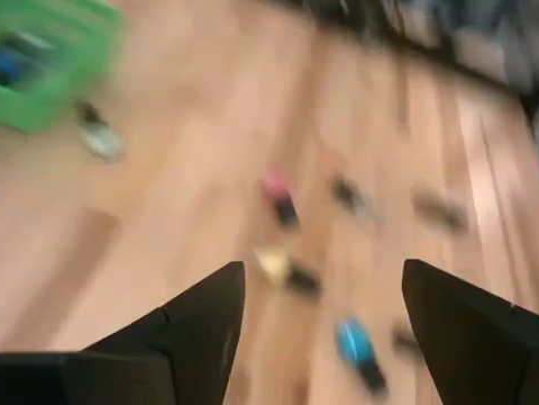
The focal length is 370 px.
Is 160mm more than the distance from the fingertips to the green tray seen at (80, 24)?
nope

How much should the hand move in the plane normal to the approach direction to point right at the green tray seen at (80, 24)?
225mm to the left, then 103mm up

